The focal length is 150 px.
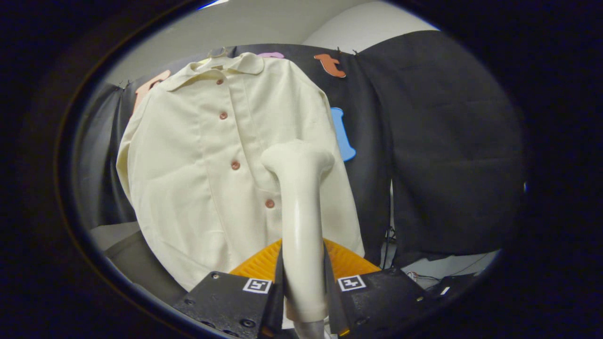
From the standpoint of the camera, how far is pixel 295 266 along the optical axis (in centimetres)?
9.7

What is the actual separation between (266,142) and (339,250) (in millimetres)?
215

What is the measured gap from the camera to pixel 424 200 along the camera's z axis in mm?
650

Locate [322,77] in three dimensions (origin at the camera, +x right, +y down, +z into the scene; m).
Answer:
(0.105, -0.667, 0.739)

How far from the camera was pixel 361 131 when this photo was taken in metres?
0.741

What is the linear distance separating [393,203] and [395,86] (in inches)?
33.08

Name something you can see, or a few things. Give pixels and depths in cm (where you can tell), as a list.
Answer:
- garment steamer [300,212]
- cream shirt [226,165]: 22.1 cm

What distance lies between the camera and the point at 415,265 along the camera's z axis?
0.701 m

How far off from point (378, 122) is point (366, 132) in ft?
0.376

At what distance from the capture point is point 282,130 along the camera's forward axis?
0.869ft

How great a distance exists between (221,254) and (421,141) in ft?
3.060

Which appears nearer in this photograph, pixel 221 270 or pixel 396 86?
pixel 221 270

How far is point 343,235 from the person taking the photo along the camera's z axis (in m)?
0.247

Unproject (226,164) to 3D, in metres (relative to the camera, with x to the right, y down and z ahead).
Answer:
(-0.123, -0.021, 0.221)

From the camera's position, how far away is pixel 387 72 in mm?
664

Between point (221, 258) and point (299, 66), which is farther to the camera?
point (299, 66)

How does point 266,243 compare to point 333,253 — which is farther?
point 266,243

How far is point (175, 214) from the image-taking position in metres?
0.172
